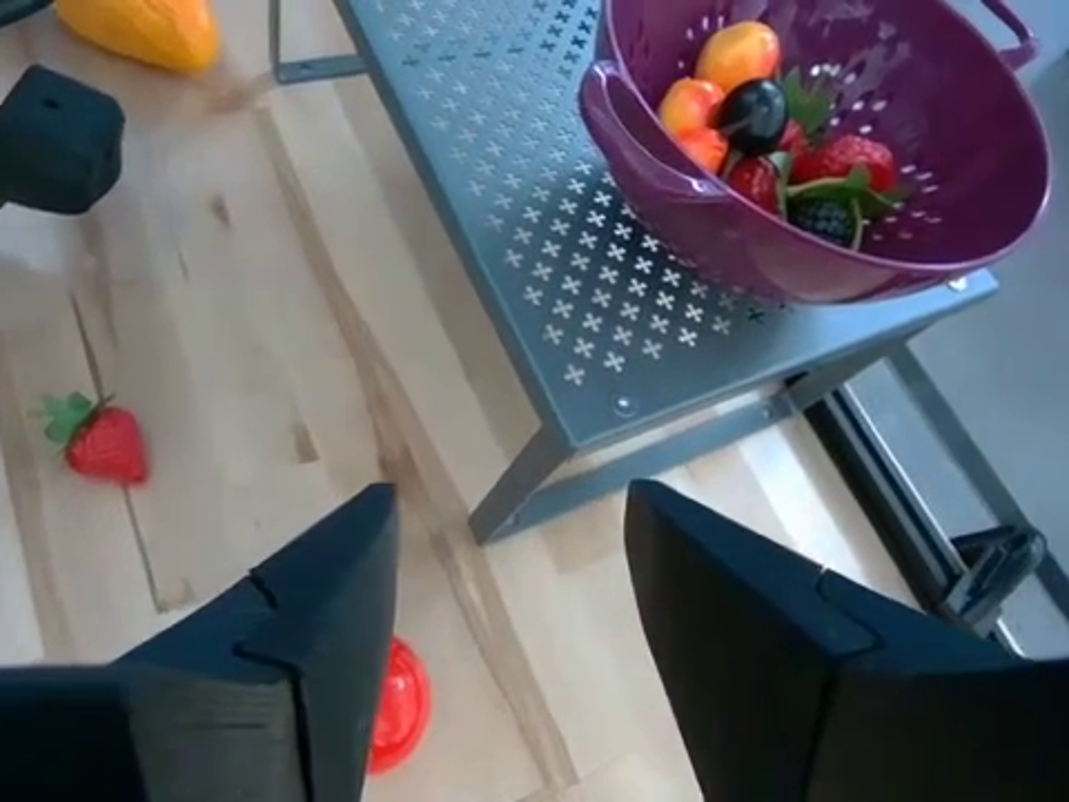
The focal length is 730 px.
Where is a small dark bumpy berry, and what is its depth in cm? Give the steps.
Location: (822, 214)
Edges: (787, 210), (858, 228)
Size in the image = sqrt((858 - 787)**2 + (228 - 210)**2) = 73 px
Real size ~ 2.5 cm
Depth = focal length * real size / size in the image = 730 * 2.5 / 73 = 25.0 cm
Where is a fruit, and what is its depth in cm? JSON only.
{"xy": [738, 59], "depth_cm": 25.8}
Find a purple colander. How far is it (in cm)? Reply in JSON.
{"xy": [932, 90], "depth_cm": 26.0}
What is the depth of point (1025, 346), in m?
1.706
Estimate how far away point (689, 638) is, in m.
0.085
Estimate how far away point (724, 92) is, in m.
0.263
